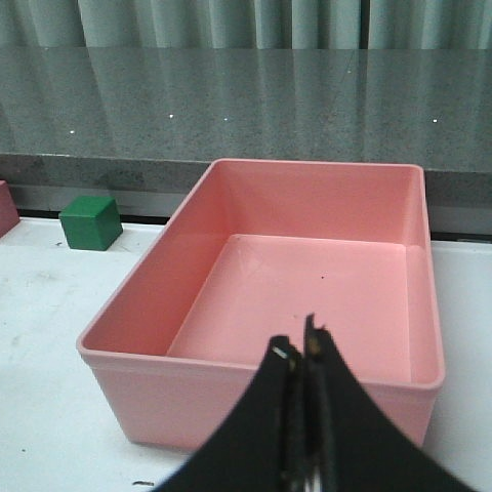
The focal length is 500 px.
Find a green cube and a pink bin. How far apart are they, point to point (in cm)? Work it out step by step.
Green cube: pixel (91, 224), depth: about 60.1 cm
Pink bin: pixel (271, 243), depth: about 61.2 cm
Offset across the image: about 21.3 cm
Depth offset = 61.2 - 60.1 = 1.1 cm
Straight-line distance = sqrt(offset across the image^2 + depth offset^2) = sqrt(21.3^2 + 1.1^2) = 21.3 cm
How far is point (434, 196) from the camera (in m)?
0.586
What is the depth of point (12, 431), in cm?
40.4
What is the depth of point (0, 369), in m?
0.461
